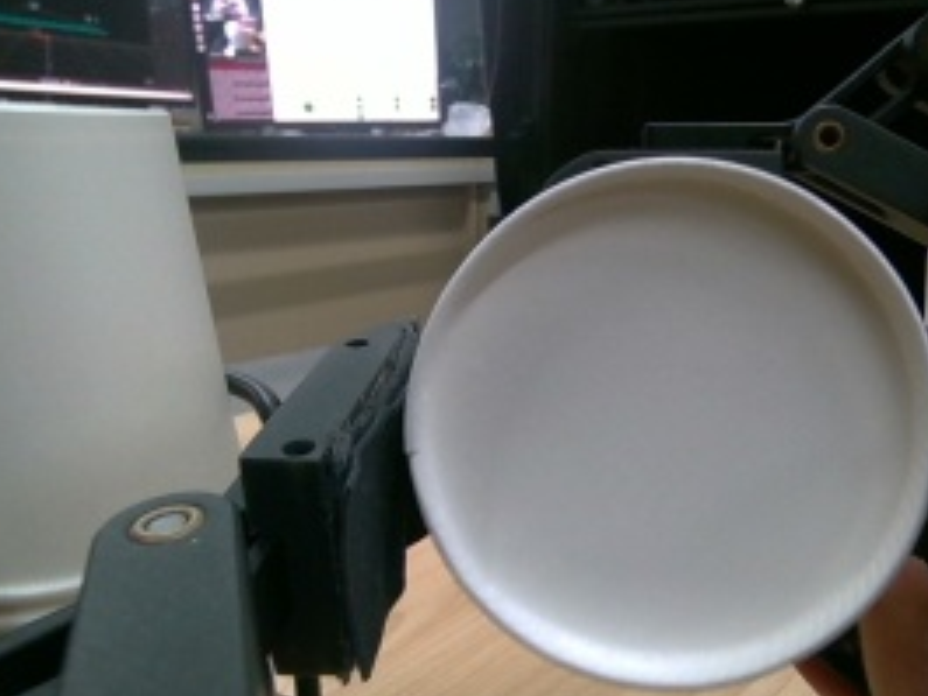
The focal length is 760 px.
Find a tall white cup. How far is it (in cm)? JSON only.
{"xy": [50, 396], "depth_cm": 14.2}
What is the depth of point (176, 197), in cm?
16.1
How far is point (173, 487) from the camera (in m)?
0.160
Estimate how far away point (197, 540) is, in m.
0.066
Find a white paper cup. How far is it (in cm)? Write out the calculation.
Location: (674, 417)
Opposite edges: (490, 237), (864, 611)
Apparent span = sqrt((864 - 490)^2 + (611 - 237)^2) = 529 px
True span: about 5.9 cm
Depth = focal length * true span / apparent span = 760 * 5.9 / 529 = 8.5 cm
